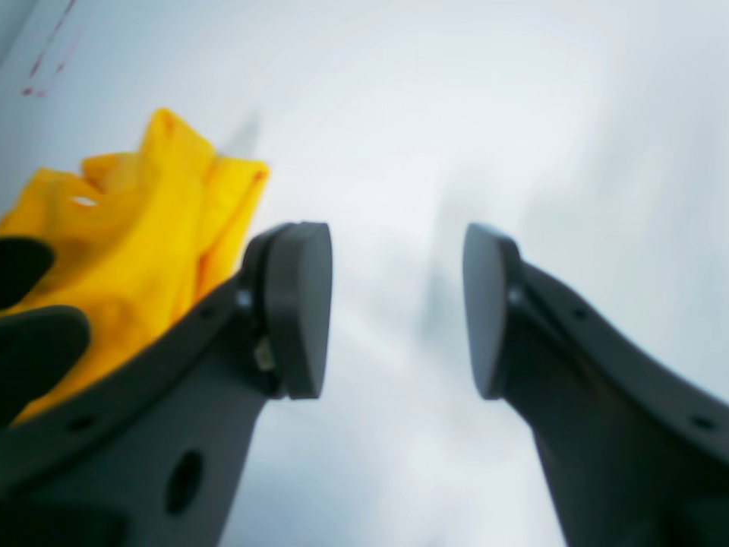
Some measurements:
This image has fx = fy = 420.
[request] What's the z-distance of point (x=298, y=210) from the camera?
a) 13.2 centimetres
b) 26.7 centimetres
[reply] b
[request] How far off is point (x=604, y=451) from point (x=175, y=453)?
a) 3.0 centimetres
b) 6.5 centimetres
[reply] b
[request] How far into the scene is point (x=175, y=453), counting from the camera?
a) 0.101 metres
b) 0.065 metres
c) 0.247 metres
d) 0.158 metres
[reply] b
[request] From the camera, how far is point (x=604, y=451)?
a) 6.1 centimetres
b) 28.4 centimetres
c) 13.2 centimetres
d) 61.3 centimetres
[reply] a
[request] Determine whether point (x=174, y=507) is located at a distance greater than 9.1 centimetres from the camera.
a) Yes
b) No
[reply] b
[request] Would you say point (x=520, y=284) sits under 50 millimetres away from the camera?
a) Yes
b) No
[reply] b
